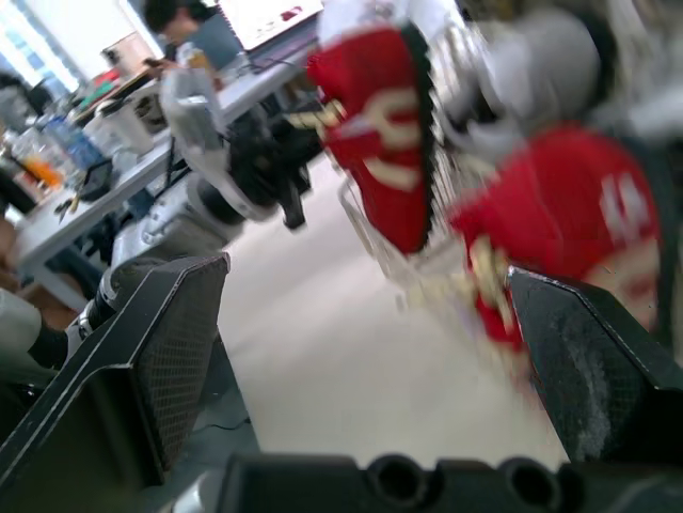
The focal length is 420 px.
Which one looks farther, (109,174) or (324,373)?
(109,174)

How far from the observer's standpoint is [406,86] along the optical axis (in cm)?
23.8

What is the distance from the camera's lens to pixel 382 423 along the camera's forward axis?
0.993ft

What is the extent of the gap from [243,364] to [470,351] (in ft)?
0.739

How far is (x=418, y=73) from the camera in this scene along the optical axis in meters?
0.237

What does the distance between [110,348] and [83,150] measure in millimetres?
1585

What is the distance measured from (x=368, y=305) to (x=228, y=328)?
0.175m

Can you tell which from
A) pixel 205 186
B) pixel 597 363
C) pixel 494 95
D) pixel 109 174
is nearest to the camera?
pixel 597 363

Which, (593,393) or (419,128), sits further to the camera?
(419,128)

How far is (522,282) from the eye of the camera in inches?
3.82

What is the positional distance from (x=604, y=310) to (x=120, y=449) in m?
0.081

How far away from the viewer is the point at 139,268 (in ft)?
1.071

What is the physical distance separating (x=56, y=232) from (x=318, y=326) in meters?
1.096

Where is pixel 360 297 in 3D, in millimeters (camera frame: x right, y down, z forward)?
(17, 38, 404)

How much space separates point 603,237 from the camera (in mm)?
131

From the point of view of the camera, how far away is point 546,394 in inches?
3.33

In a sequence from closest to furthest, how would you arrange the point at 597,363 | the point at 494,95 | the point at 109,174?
the point at 597,363, the point at 494,95, the point at 109,174

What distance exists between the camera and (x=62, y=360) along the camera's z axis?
36.2 centimetres

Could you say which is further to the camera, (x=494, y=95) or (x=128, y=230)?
(x=128, y=230)

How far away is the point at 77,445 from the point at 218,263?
4.9 centimetres

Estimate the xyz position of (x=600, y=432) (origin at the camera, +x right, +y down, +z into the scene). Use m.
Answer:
(0.043, 0.029, 0.069)

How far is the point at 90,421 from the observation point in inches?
2.24

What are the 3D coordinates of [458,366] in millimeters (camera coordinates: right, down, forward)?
(84, 78, 304)
